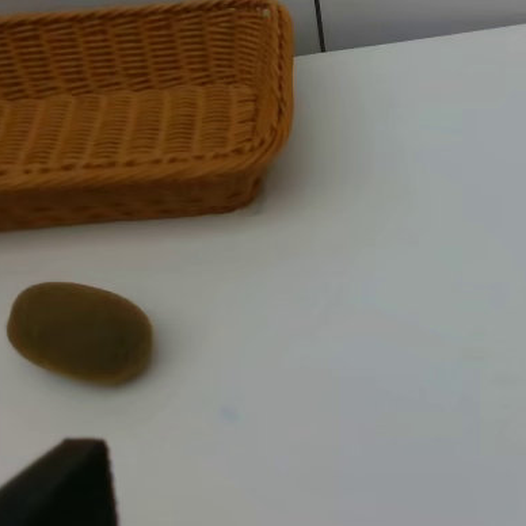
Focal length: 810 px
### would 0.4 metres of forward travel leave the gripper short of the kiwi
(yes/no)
no

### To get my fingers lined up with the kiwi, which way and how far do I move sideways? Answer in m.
That's 0.157 metres to the left.

